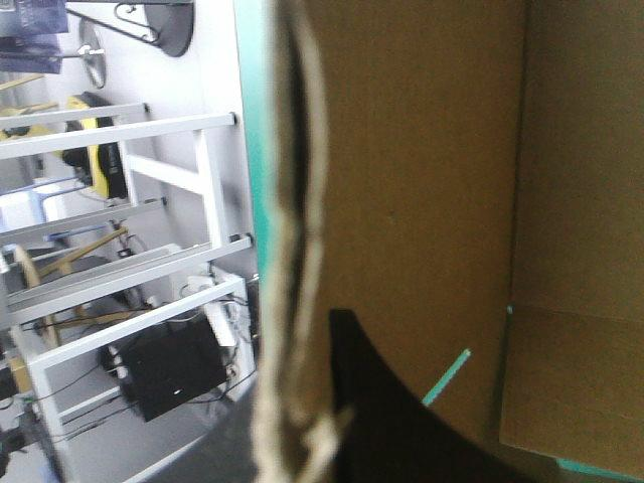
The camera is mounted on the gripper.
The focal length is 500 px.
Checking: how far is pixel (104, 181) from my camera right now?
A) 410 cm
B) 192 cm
A

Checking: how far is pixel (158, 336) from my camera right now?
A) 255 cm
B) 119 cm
A

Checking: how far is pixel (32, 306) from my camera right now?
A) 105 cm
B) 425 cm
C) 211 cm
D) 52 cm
C

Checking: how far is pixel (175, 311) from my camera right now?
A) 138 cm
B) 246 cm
B

